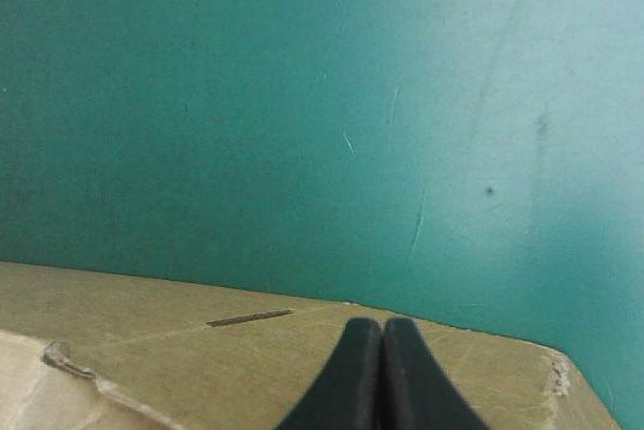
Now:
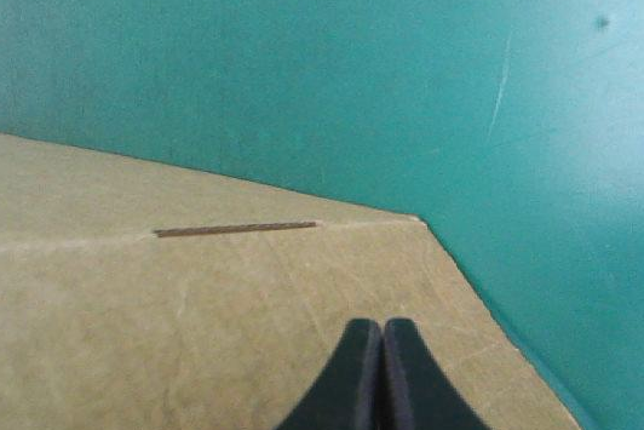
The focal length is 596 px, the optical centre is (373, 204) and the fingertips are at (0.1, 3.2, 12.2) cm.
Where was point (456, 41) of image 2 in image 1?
[386, 189]
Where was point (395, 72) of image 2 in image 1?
[335, 206]
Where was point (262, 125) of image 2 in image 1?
[213, 240]
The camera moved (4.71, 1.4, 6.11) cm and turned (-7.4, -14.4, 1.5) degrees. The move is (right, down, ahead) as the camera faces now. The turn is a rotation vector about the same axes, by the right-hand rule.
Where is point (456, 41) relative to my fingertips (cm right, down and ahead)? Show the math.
Match in image 1: (386, 189)
Lens distortion: small
With the camera's turn undone = (386, 189) rotated by (7.4, 14.4, -1.5) degrees = (540, 106)
Disparity in x = 540 - 456 = 84 px
Pixels from centre = 540 - 373 = 167 px
Depth = (focal length · move right - pixels from centre · move ahead) / disparity = (596 · 4.71 - 167 · 6.11) / 84 = (2807.16 - 1020.37) / 84 = 1786.79 / 84 = 21.3 cm
Right of the camera = (x - centre x) · depth / focal length = (456 - 373) · 21.3 / 596 = 3.0 cm
Down from the camera = (y - centre y) · depth / focal length = (41 - 204) · 21.3 / 596 = -5.8 cm
Offset = (right, down, depth) - fingertips = (3.0, -5.8, 21.3) - (0.1, 3.2, 12.2) = (2.9, -9.0, 9.1) cm
Would the fingertips close on that exact spot? no
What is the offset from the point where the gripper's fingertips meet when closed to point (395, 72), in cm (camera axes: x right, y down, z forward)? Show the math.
Match in image 1: (335, 206)
Lens distortion: small
With the camera's turn undone = (335, 206) rotated by (7.4, 14.4, -1.5) degrees = (486, 127)
Disparity in x = 486 - 395 = 91 px
Pixels from centre = 486 - 373 = 113 px
Depth = (focal length · move right - pixels from centre · move ahead) / disparity = (596 · 4.71 - 113 · 6.11) / 91 = (2807.16 - 690.43) / 91 = 2116.73 / 91 = 23.3 cm
Right of the camera = (x - centre x) · depth / focal length = (395 - 373) · 23.3 / 596 = 0.9 cm
Down from the camera = (y - centre y) · depth / focal length = (72 - 204) · 23.3 / 596 = -5.2 cm
Offset = (right, down, depth) - fingertips = (0.9, -5.2, 23.3) - (0.1, 3.2, 12.2) = (0.8, -8.4, 11.1) cm
Would the fingertips close on that exact spot? no
